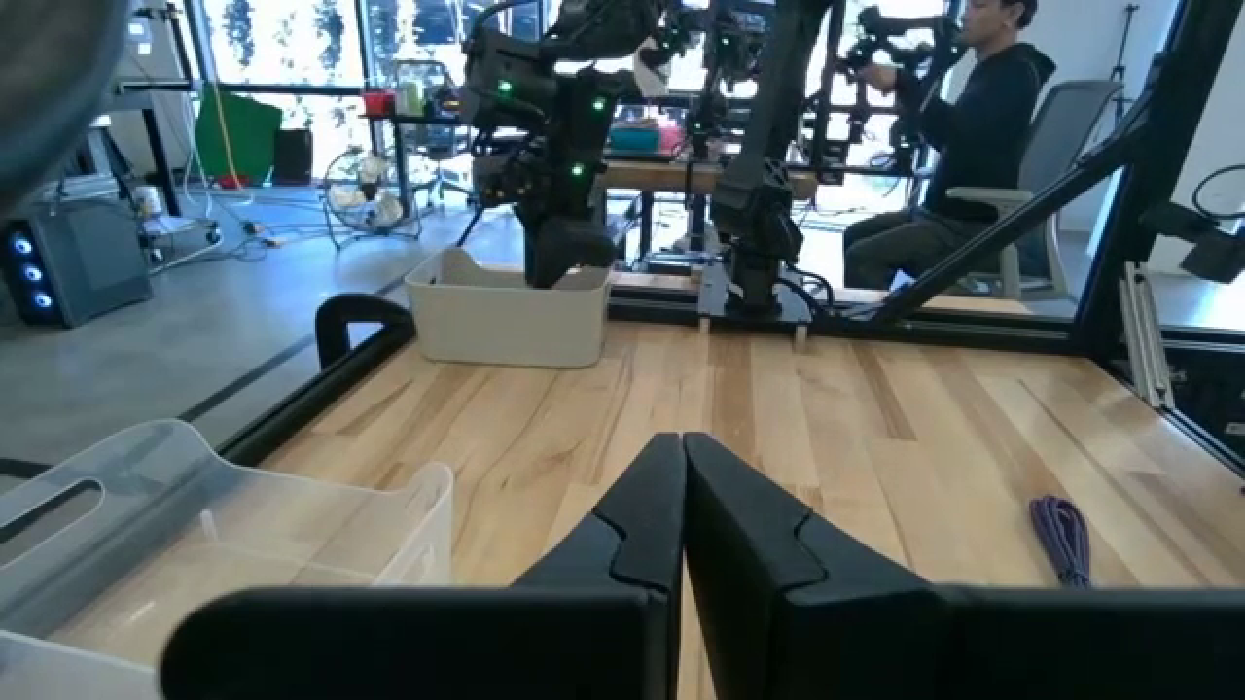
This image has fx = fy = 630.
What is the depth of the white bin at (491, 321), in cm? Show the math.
Physical size ~ 18.6 cm
Edges: (411, 302), (606, 314)
Apparent size = sqrt((606 - 411)**2 + (314 - 302)**2) = 195 px
Distance = focal length * physical size / apparent size = 630 * 18.6 / 195 = 60.1 cm
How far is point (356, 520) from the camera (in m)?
0.36
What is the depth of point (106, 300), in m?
2.81
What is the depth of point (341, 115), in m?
3.93
